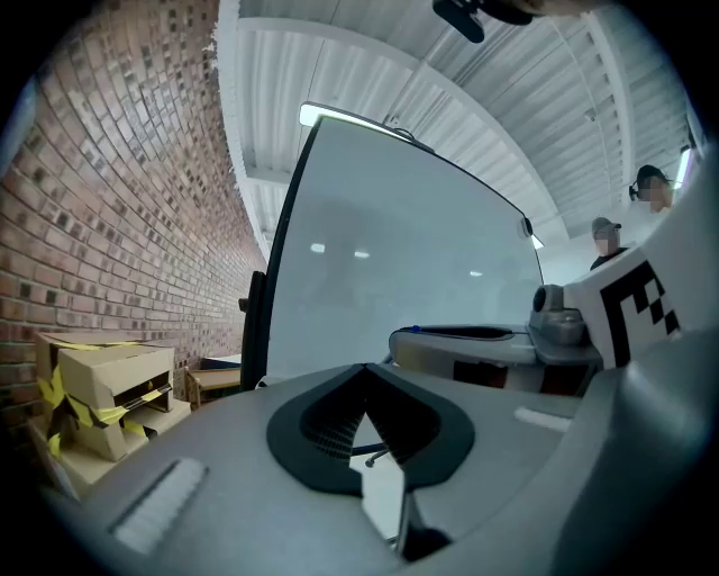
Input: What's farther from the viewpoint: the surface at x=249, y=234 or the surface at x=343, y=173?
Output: The surface at x=249, y=234 is further away.
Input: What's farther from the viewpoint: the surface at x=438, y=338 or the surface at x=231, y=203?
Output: The surface at x=231, y=203 is further away.
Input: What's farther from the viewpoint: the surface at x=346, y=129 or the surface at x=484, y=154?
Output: The surface at x=484, y=154 is further away.
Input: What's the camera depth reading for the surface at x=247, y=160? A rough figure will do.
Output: Looks like 1.6 m.
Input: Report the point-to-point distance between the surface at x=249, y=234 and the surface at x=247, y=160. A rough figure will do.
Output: Best guess: 1.0 m.
